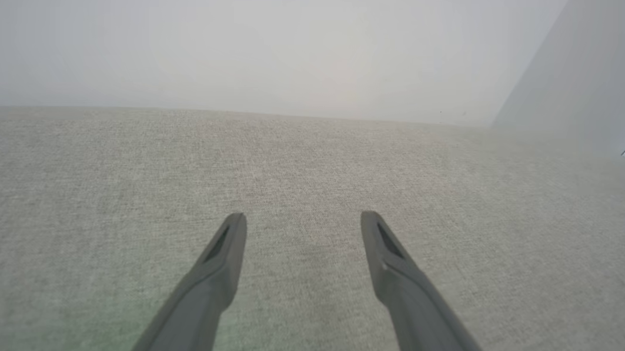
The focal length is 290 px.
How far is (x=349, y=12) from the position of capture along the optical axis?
39.8 cm

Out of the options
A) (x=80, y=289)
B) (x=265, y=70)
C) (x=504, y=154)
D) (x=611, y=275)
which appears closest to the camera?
(x=80, y=289)

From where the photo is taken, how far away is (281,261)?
0.142 meters

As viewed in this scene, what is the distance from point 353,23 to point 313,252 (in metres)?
0.371

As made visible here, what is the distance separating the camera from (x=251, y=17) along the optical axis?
35.6cm

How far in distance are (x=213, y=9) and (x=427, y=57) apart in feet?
1.159

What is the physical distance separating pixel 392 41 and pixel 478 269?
1.297ft

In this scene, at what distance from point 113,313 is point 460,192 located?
213 mm

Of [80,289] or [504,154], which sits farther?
[504,154]

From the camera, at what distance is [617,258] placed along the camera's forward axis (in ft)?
0.601

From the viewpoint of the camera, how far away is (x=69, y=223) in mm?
144

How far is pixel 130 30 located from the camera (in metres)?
0.317

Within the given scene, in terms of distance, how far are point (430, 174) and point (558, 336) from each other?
120mm

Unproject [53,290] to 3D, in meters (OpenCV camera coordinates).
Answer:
(-0.111, 0.050, 0.117)

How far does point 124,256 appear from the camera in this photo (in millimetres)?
134

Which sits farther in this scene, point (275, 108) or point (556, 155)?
point (275, 108)

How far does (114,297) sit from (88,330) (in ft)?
0.047

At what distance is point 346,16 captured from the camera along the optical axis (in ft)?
1.312

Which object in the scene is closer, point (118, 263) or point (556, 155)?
point (118, 263)

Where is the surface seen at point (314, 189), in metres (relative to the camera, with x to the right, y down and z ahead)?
(0.001, 0.010, 0.187)

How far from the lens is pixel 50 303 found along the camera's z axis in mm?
113

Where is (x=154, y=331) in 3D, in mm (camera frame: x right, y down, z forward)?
(-33, 33, 60)

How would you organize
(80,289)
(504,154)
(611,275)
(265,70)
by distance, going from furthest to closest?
(265,70) > (504,154) > (611,275) > (80,289)
